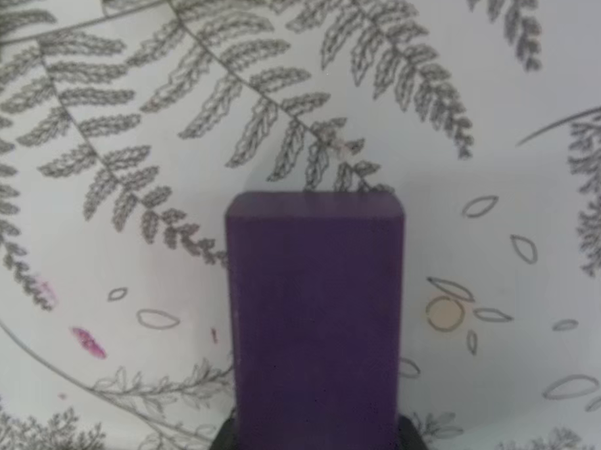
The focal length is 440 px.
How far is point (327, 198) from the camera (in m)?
0.078
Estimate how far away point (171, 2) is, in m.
0.075
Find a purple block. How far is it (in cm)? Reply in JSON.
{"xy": [315, 245], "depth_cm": 7.1}
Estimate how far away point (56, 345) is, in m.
0.091
